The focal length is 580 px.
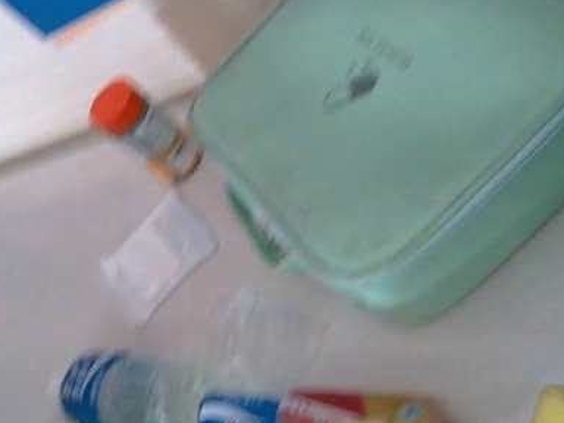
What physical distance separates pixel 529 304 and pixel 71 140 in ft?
1.928

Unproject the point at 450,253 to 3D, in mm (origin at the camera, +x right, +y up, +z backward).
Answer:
(93, -23, -330)

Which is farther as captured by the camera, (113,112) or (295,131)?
(113,112)

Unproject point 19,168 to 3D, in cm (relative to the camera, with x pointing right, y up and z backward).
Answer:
(-36.0, 6.0, -76.6)

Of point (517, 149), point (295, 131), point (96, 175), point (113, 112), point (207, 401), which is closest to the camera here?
point (517, 149)

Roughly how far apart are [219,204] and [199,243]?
0.041m

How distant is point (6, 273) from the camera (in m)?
0.662

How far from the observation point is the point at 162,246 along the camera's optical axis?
21.28 inches

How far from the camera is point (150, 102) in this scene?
51.8 centimetres

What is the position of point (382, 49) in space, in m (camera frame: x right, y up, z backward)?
(0.067, 0.109, -0.393)

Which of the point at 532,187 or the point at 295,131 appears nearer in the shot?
the point at 532,187

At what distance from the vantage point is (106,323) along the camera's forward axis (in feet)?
1.764

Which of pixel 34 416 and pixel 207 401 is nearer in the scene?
pixel 207 401

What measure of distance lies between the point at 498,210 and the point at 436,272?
48mm

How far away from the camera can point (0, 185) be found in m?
0.765

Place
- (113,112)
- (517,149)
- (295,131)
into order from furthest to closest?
(113,112) > (295,131) > (517,149)

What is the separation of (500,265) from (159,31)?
0.396 metres

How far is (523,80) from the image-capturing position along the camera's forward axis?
328 mm

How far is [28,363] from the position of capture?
0.569 meters

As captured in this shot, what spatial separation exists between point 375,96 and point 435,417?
0.651ft

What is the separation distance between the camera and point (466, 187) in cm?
31.4

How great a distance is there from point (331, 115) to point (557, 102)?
5.47 inches

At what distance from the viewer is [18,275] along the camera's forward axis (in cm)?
64.8
